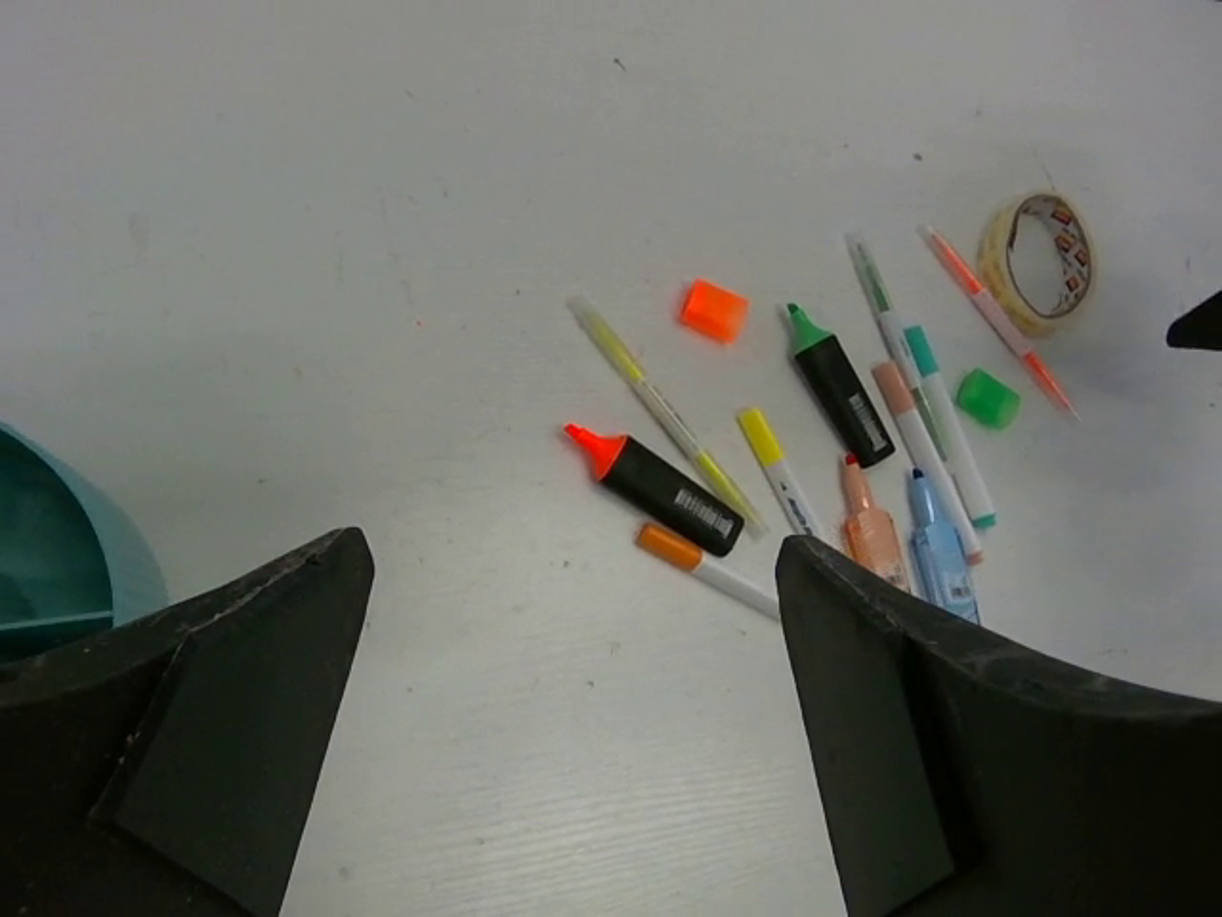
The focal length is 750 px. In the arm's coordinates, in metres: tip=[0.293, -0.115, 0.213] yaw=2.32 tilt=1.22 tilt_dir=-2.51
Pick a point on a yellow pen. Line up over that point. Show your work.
Yellow pen: at (583, 310)
Going straight down, the gripper lands at: (444, 636)
Gap right in the picture ≈ 0.057 m
Gap up in the picture ≈ 0.164 m
Picture right, in the arm's axes = (cos(yaw), sin(yaw)) = (cos(2.32), sin(2.32)) = (-0.681, 0.732)
Picture up, in the arm's axes = (-sin(yaw), cos(yaw)) = (-0.732, -0.681)
Move = gap right * picture right + gap up * picture up = 0.057 * (-0.681, 0.732) + 0.164 * (-0.732, -0.681) = (-0.159, -0.070) m
Target = tip + move = (0.293, -0.115) + (-0.159, -0.070) = (0.134, -0.185) m
Distance to move = sqrt((-0.159)^2 + (-0.070)^2) = 0.174 m
Already lined up (within 0.02 m)? 0.174 >= 0.02, so no
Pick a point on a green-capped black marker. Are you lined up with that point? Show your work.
Green-capped black marker: at (821, 358)
Going straight down, the gripper lands at: (444, 636)
Gap right in the picture ≈ 0.188 m
Gap up in the picture ≈ 0.152 m
Picture right, in the arm's axes = (cos(yaw), sin(yaw)) = (cos(2.32), sin(2.32)) = (-0.681, 0.732)
Picture up, in the arm's axes = (-sin(yaw), cos(yaw)) = (-0.732, -0.681)
Move = gap right * picture right + gap up * picture up = 0.188 * (-0.681, 0.732) + 0.152 * (-0.732, -0.681) = (-0.239, 0.034) m
Target = tip + move = (0.293, -0.115) + (-0.239, 0.034) = (0.054, -0.081) m
Distance to move = sqrt((-0.239)^2 + 0.034^2) = 0.241 m
Lined up (within 0.02 m)? 0.241 >= 0.02, so no
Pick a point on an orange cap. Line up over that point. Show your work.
Orange cap: at (715, 310)
Going straight down, the gripper lands at: (444, 636)
Gap right in the picture ≈ 0.127 m
Gap up in the picture ≈ 0.172 m
Picture right, in the arm's axes = (cos(yaw), sin(yaw)) = (cos(2.32), sin(2.32)) = (-0.681, 0.732)
Picture up, in the arm's axes = (-sin(yaw), cos(yaw)) = (-0.732, -0.681)
Move = gap right * picture right + gap up * picture up = 0.127 * (-0.681, 0.732) + 0.172 * (-0.732, -0.681) = (-0.212, -0.024) m
Target = tip + move = (0.293, -0.115) + (-0.212, -0.024) = (0.081, -0.139) m
Distance to move = sqrt((-0.212)^2 + (-0.024)^2) = 0.213 m
Already lined up (within 0.02 m)? 0.213 >= 0.02, so no
